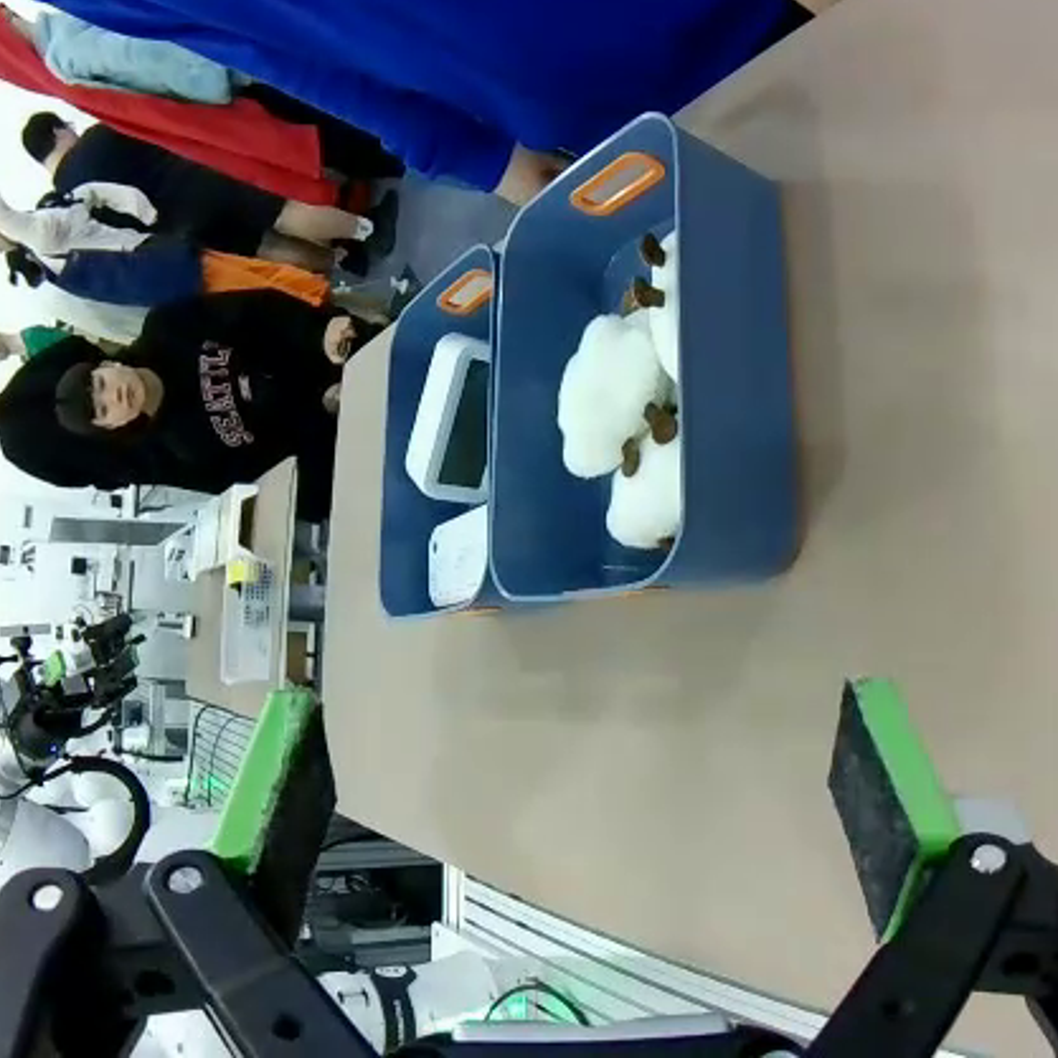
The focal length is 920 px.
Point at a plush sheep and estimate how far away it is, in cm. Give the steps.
Position in the image: (612, 384)
Endpoints: (603, 315), (623, 461)
Size in the image = sqrt((623 - 603)^2 + (461 - 315)^2) = 147 px
True size: about 8.8 cm
Distance from the camera = focal length * true size / size in the image = 920 * 8.8 / 147 = 55.1 cm
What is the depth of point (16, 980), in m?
0.073
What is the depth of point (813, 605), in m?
0.484
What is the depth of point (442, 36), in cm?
64.7
